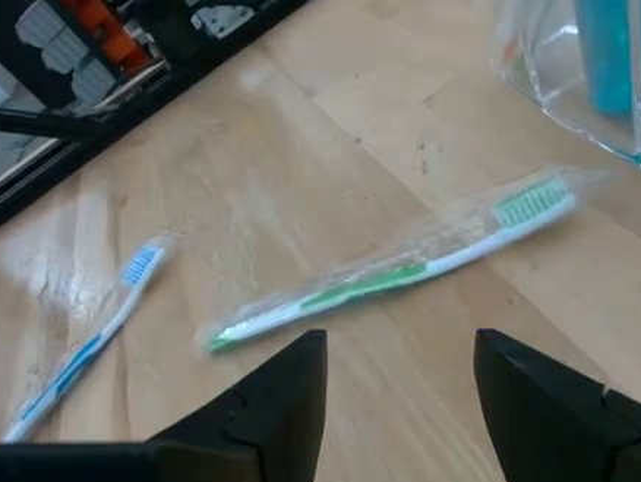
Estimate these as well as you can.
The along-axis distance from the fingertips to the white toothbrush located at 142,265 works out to 20 cm.
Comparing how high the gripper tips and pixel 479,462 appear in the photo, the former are higher.
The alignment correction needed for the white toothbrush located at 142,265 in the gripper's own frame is 15 cm to the left and 5 cm down.
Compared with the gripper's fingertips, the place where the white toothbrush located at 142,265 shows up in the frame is higher.
